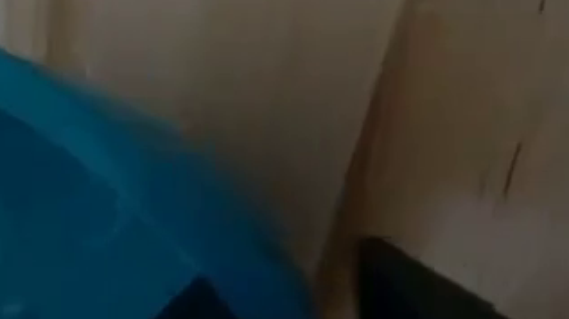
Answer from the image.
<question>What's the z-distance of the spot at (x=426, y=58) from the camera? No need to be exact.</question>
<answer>Roughly 12 cm</answer>
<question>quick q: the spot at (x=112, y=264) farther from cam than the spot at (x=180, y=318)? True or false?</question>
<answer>True</answer>
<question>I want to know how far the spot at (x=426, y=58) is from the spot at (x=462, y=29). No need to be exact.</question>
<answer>Roughly 1 cm</answer>
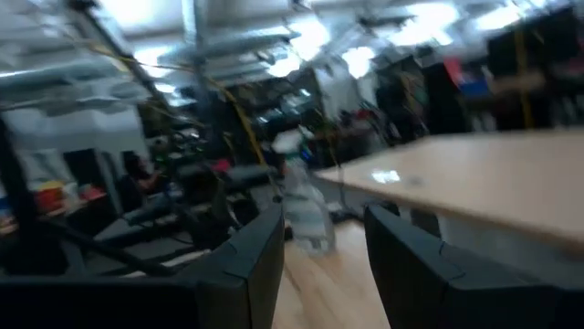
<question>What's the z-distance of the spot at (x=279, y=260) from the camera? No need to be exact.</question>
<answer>Roughly 10 cm</answer>
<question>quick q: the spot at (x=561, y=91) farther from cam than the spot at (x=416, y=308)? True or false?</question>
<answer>True</answer>
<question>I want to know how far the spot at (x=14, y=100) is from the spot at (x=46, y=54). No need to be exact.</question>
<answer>Roughly 75 cm</answer>
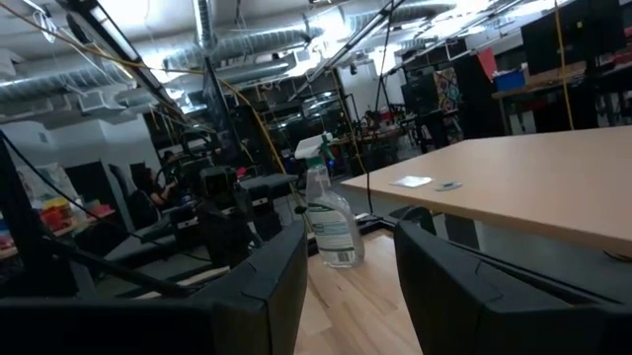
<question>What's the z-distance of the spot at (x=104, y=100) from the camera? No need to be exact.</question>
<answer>Roughly 424 cm</answer>
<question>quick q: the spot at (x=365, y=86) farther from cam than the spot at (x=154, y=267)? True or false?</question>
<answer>True</answer>
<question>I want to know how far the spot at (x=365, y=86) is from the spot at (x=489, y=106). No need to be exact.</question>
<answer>Roughly 239 cm</answer>
